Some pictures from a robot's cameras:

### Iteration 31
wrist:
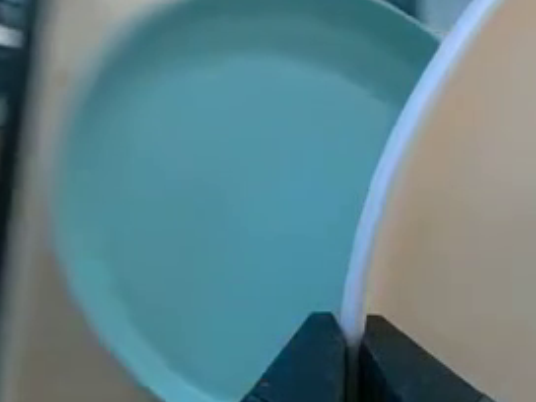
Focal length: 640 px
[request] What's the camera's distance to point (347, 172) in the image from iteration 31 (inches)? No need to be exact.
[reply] About 10 in.
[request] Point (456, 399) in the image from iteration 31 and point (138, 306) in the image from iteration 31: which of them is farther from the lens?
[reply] Point (138, 306) in the image from iteration 31.

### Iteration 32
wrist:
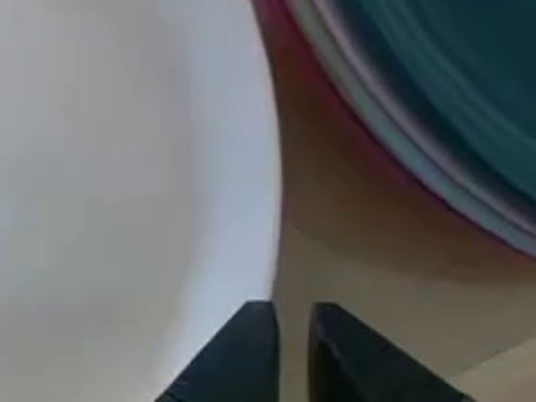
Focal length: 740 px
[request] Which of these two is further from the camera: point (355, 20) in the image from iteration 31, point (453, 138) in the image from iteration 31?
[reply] Point (355, 20) in the image from iteration 31.
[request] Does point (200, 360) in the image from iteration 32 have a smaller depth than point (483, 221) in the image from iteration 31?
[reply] Yes.
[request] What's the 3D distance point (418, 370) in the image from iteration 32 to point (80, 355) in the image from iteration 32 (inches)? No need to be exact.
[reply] About 3 in.
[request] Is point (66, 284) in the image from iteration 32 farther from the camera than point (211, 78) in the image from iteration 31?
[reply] No.
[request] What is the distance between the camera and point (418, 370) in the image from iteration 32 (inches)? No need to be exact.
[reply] About 3 in.
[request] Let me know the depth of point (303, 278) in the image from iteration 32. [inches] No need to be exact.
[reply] About 7 in.
